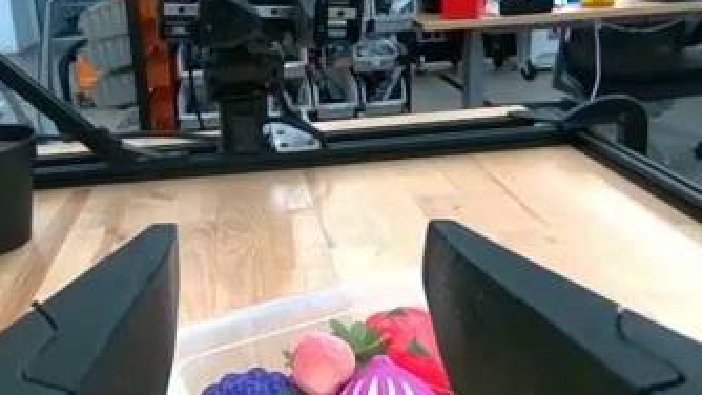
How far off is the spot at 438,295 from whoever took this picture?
It's 10.4 centimetres away.
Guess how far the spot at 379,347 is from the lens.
Depth: 36.7 centimetres.
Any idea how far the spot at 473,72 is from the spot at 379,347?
Straight line: 252.3 centimetres.
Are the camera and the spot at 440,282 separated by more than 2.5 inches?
Yep.
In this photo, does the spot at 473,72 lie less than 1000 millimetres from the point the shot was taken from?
Nope.
